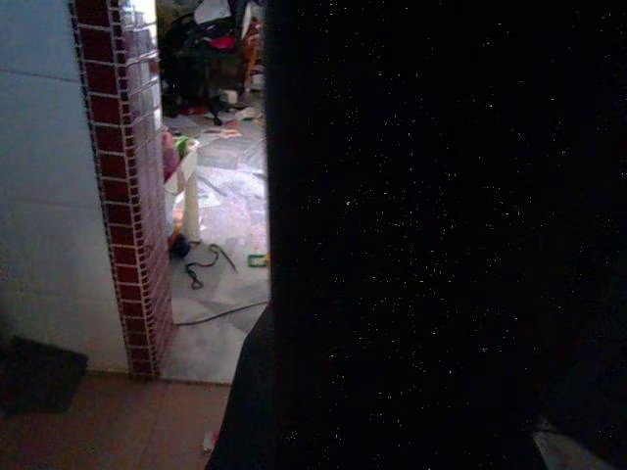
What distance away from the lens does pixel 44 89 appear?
0.631 meters

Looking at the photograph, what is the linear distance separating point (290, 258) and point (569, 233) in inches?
1.73

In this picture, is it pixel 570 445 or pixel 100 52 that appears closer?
pixel 100 52

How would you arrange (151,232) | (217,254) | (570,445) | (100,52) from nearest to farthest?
(100,52)
(151,232)
(570,445)
(217,254)

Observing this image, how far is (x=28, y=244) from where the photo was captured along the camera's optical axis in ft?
2.621

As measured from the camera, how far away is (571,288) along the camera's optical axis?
0.066m

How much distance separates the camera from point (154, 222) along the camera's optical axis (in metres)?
0.856

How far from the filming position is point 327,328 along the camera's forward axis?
2.78 inches

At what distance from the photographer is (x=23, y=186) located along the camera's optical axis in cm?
72.9

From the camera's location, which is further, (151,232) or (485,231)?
(151,232)

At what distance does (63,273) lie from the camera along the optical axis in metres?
0.835

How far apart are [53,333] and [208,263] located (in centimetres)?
55.1

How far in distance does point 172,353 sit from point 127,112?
67.4 centimetres

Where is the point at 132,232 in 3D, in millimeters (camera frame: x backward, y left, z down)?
(-765, 346, 4)

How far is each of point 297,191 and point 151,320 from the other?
0.936 meters

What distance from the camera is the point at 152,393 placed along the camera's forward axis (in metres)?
0.965

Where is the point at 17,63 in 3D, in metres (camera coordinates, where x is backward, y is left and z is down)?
(-0.611, 0.449, -0.253)

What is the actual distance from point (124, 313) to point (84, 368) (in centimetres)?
23.3

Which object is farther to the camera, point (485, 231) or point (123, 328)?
point (123, 328)

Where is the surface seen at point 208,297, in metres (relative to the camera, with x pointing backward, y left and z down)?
(-1.275, 0.337, 0.212)

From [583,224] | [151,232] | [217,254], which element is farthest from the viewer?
[217,254]

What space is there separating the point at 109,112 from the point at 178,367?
673 mm

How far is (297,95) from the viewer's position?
0.055 m
